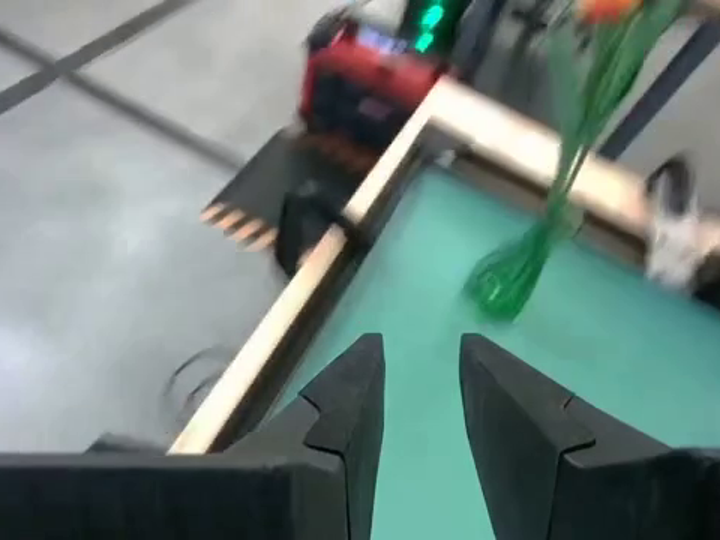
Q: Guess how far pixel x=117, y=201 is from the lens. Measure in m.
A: ~1.475 metres
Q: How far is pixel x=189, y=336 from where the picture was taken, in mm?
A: ~1293 millimetres
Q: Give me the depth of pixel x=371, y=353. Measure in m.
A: ~0.091 metres
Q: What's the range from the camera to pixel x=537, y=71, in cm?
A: ~216.8 centimetres
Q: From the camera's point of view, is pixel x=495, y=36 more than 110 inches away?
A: Nope
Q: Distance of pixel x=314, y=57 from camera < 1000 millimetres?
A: Nope
